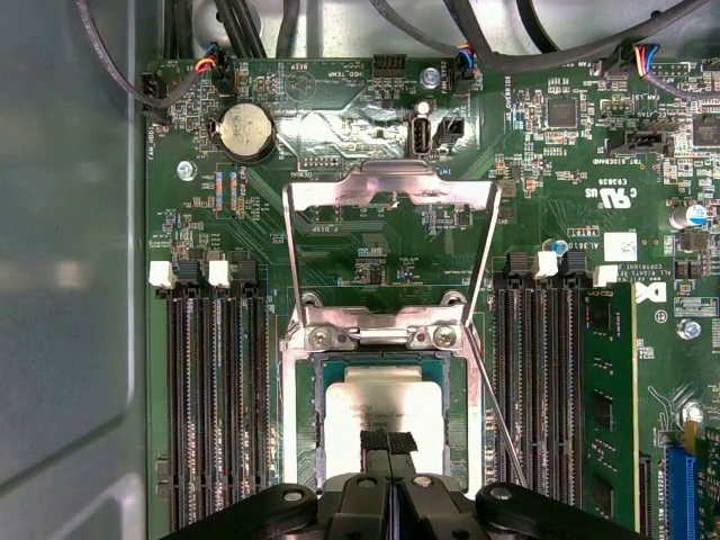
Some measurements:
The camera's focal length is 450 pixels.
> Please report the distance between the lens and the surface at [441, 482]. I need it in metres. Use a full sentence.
In camera coordinates, the surface at [441, 482] has a depth of 0.11 m.
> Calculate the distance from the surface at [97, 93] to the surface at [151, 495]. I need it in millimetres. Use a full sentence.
The surface at [97, 93] and the surface at [151, 495] are 145 mm apart.
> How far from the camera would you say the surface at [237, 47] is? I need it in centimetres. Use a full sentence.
From the viewpoint of this photo, the surface at [237, 47] is 18 cm away.
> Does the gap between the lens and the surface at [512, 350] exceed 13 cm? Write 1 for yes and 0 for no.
1
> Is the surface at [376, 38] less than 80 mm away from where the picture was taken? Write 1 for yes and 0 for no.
0
